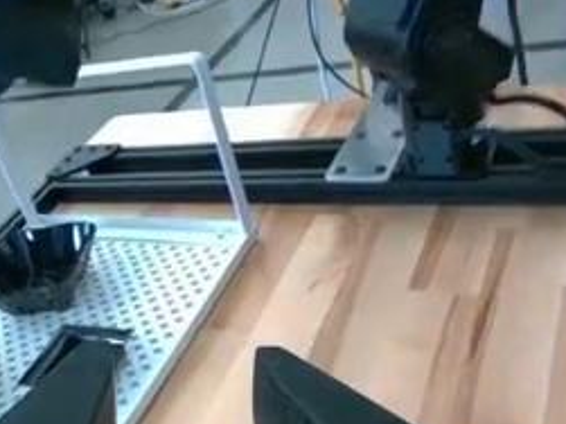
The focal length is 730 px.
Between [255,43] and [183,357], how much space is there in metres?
2.90

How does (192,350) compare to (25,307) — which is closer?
(192,350)

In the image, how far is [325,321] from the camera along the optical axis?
48.2 cm

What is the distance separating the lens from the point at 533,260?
1.623ft

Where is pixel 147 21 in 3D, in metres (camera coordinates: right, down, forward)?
(-0.737, -1.028, 3.926)

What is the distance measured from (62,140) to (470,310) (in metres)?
2.69

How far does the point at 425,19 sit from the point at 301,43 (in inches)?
106.69

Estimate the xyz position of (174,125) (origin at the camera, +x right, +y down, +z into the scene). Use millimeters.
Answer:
(-114, -90, 756)

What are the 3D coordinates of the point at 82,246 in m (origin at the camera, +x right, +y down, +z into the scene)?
(-0.161, 0.028, 0.568)

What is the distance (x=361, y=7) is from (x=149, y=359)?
0.895 feet

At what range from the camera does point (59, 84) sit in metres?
0.38

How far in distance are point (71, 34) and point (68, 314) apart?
0.796 ft

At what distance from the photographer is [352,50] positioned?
53.9cm

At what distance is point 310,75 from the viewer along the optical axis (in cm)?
285.2

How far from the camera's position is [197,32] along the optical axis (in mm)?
3589

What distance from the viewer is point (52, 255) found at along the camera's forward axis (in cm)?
57.7

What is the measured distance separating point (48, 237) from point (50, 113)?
2.83 m

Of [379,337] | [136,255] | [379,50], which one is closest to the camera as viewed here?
[379,337]

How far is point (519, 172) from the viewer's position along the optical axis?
1.800 feet

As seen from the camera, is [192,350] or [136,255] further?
[136,255]

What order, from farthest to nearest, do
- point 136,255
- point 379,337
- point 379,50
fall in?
point 136,255 > point 379,50 > point 379,337

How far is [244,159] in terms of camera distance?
664mm

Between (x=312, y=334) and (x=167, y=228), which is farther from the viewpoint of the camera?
(x=167, y=228)
